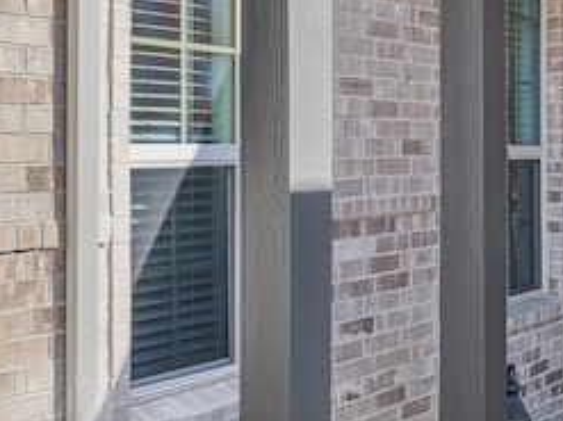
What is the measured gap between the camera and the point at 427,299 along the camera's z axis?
350cm

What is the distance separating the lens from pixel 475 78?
3410mm

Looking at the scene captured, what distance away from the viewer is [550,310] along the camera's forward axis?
4441 mm

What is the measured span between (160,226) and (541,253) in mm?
2634

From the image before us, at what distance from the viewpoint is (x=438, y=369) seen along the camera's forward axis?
358 cm

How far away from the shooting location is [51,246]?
2.05 m

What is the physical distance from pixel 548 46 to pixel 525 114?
39 cm

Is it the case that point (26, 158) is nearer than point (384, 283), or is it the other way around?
point (26, 158)

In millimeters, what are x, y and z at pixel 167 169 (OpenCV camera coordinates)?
(-349, -125, 2548)

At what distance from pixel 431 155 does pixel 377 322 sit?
71cm

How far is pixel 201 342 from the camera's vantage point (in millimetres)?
2711

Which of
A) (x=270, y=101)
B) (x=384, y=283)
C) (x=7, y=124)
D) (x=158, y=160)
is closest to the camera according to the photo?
(x=270, y=101)

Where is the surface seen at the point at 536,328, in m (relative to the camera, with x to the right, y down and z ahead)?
(1.20, 0.56, 4.34)

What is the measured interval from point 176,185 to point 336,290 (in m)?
0.77

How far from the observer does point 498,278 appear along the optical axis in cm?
355

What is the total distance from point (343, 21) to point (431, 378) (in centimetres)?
148

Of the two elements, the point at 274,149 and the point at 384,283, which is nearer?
the point at 274,149

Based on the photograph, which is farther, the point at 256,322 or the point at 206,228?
the point at 206,228

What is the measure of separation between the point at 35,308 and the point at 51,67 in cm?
60

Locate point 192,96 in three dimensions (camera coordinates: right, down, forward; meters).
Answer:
(-0.28, -0.36, 2.61)

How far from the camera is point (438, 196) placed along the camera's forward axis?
3522 mm

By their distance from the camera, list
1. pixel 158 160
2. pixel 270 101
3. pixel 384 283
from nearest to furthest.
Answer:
pixel 270 101, pixel 158 160, pixel 384 283

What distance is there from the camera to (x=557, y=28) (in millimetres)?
4483
